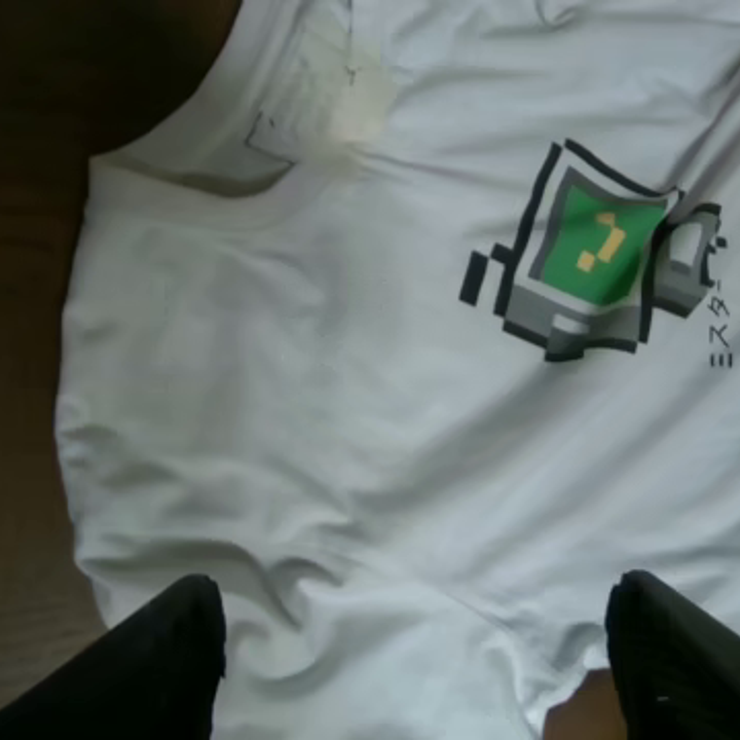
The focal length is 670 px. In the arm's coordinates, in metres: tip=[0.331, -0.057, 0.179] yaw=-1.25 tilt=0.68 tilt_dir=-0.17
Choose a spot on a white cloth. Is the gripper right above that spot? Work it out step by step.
White cloth: at (338, 449)
Going straight down, the gripper lands at: (246, 509)
Offset right in the image ~ 0.038 m
Offset up in the image ~ 0.025 m
Image right, in the arm's axes = (cos(yaw), sin(yaw)) = (cos(-1.25), sin(-1.25)) = (0.315, -0.949)
Image up, in the arm's axes = (-sin(yaw), cos(yaw)) = (0.949, 0.315)
Move = offset right * image right + offset up * image up = 0.038 * (0.315, -0.949) + 0.025 * (0.949, 0.315) = (0.036, -0.028) m
Target = tip + move = (0.331, -0.057) + (0.036, -0.028) = (0.367, -0.085) m
Distance to move = sqrt(0.036**2 + (-0.028)**2) = 0.046 m
Lined up (within 0.02 m)? 0.046 >= 0.02, so no
